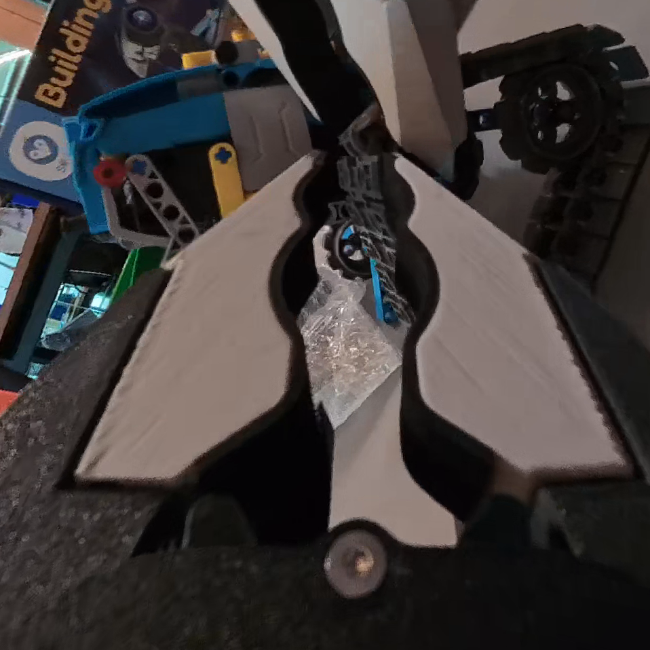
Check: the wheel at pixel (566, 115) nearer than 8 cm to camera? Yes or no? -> no
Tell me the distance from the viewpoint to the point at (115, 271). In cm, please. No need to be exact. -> 301 cm
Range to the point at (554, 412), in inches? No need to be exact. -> 3 in
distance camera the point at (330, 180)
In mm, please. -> 125 mm
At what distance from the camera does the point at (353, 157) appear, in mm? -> 156 mm
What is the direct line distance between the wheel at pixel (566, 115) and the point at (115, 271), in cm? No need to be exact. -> 310 cm
